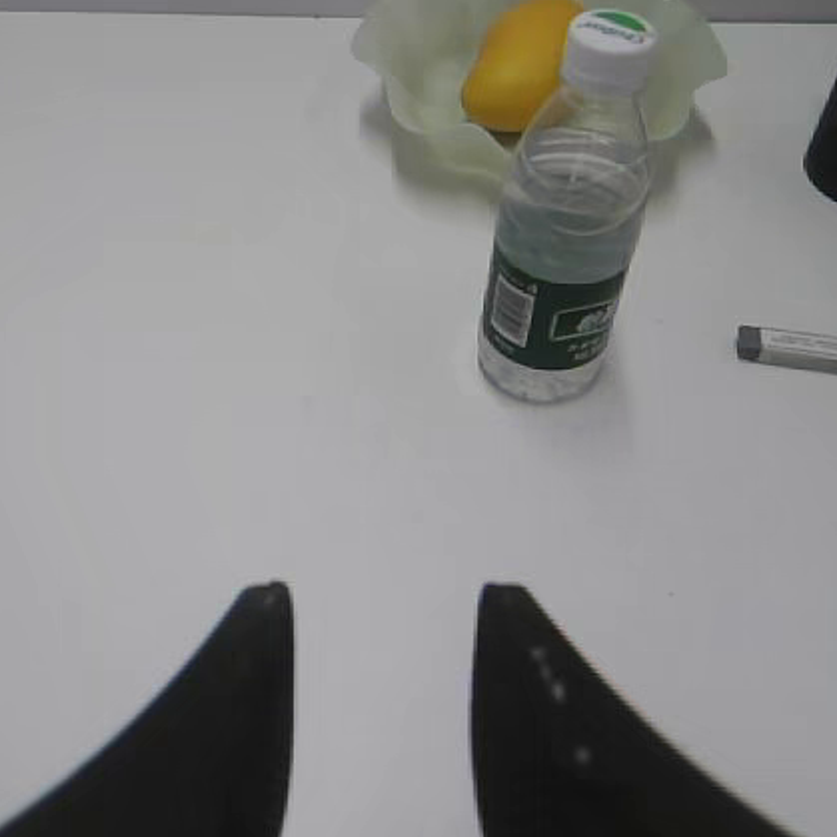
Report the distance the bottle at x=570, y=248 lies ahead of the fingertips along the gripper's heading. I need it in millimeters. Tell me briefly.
284 mm or so.
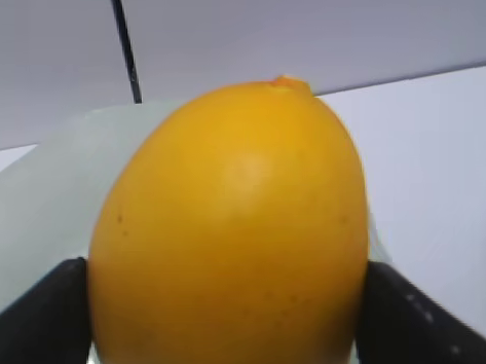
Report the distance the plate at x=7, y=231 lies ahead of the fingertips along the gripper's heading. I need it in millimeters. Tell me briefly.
122 mm or so.
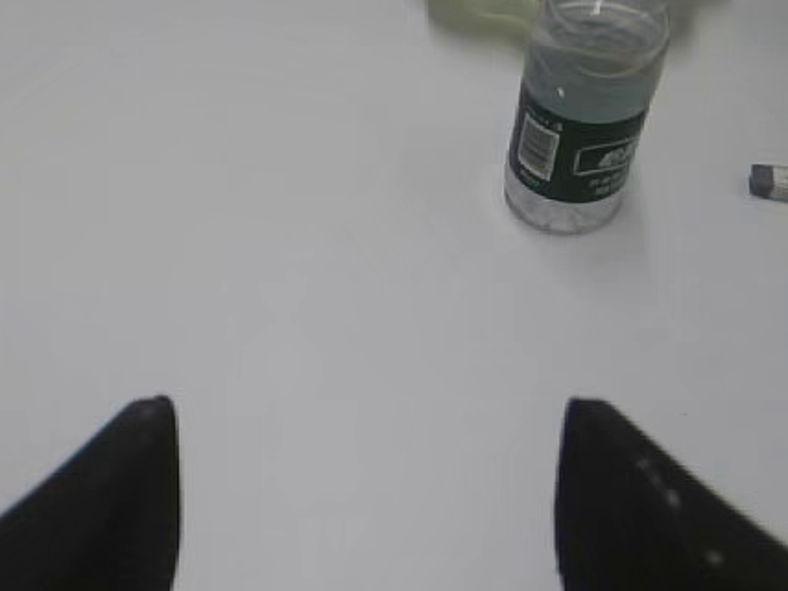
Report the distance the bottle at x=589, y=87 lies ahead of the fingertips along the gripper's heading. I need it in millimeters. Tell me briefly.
278 mm or so.
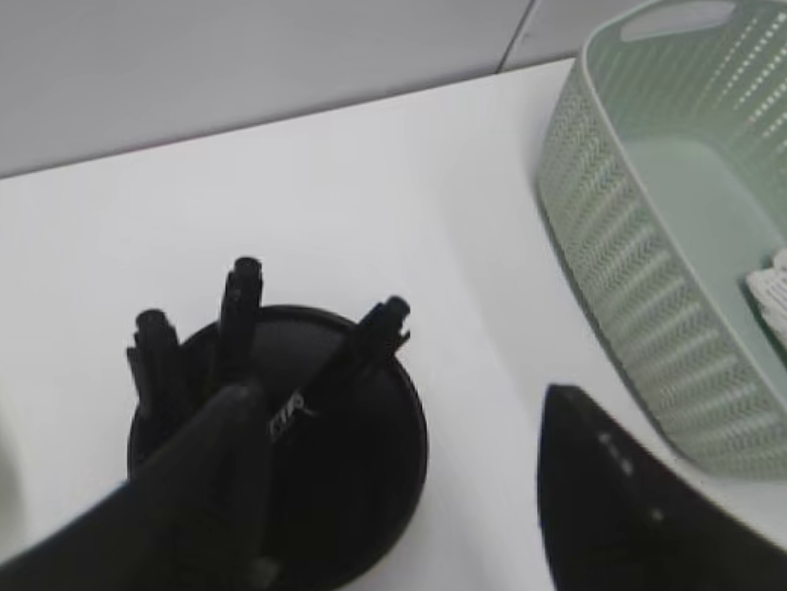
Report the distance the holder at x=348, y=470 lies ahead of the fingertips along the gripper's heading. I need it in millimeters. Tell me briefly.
91 mm or so.
